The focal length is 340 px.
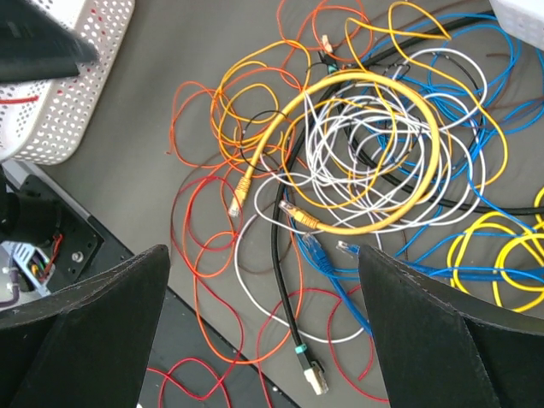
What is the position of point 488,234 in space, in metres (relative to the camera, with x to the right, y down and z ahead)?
(0.177, 0.025, 0.271)

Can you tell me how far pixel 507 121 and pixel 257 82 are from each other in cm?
25.8

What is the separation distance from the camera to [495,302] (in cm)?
26.2

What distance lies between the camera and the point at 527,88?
0.287 meters

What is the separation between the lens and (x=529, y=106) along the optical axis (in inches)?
11.16

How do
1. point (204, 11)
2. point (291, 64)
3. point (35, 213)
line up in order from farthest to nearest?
1. point (204, 11)
2. point (35, 213)
3. point (291, 64)

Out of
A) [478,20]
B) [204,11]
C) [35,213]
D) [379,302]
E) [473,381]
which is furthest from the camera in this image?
[204,11]

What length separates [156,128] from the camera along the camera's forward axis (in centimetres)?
44.4

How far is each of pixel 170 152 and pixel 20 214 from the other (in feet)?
0.653

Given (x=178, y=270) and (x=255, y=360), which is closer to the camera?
(x=255, y=360)

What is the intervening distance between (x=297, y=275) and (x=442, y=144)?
0.180 m

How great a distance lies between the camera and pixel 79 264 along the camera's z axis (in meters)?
0.434

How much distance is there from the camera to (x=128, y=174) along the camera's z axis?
0.446 m

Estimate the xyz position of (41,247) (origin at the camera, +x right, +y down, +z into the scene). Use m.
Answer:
(-0.321, 0.061, 0.461)

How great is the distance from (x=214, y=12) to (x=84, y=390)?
481 mm

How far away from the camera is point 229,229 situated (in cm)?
36.9

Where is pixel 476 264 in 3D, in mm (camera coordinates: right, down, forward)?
(168, 50, 273)

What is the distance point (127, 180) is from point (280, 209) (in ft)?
0.741

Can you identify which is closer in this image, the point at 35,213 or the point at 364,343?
the point at 364,343

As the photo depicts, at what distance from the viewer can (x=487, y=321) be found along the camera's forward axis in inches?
2.69

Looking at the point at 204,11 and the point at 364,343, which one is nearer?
the point at 364,343

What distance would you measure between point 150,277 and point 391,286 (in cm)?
8.5

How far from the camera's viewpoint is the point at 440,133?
30.2cm
